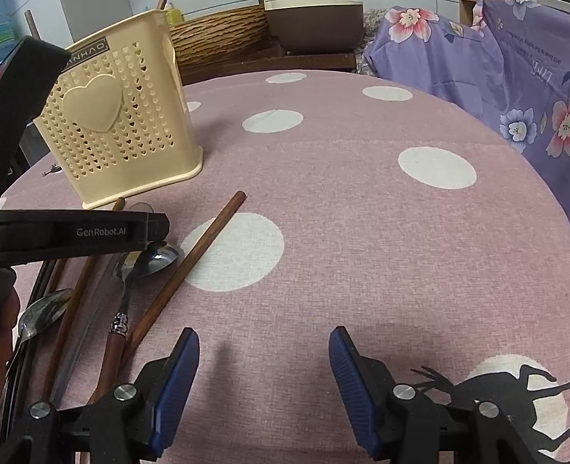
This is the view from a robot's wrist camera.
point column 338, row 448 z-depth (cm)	10.0
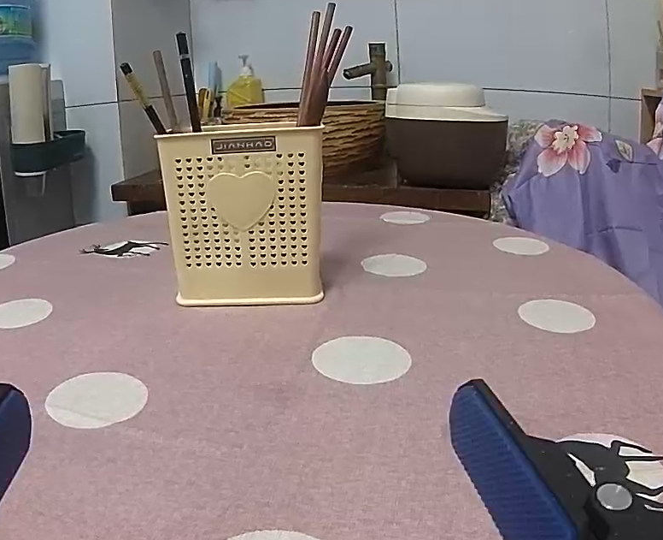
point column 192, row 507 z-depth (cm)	23.4
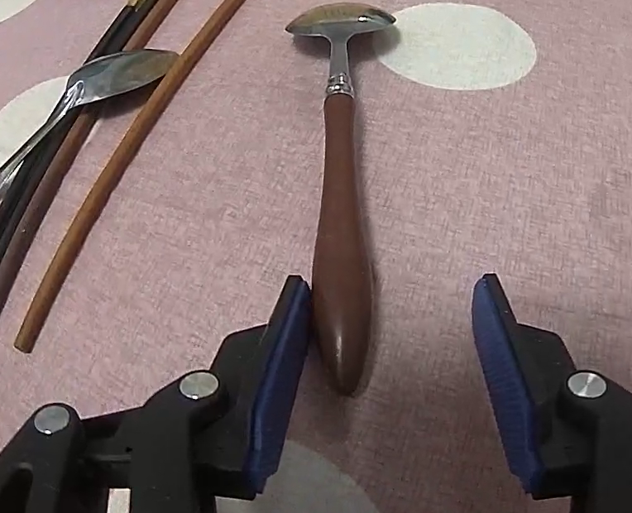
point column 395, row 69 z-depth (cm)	19.0
